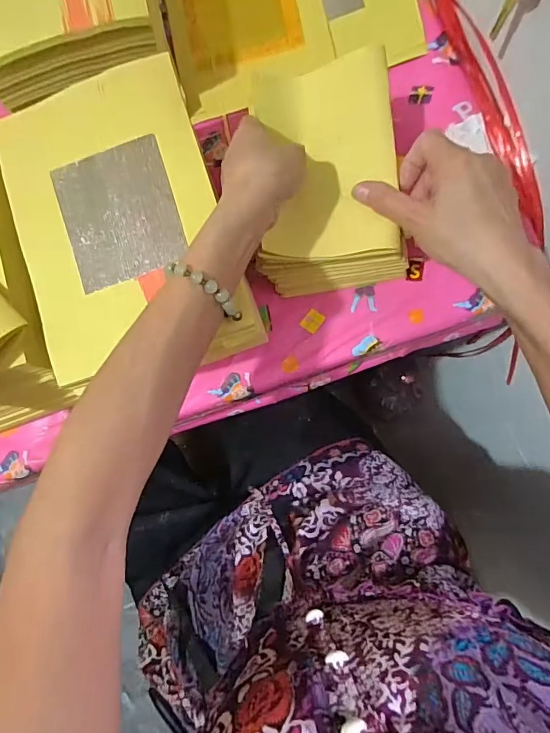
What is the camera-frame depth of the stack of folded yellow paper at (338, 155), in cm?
39.7
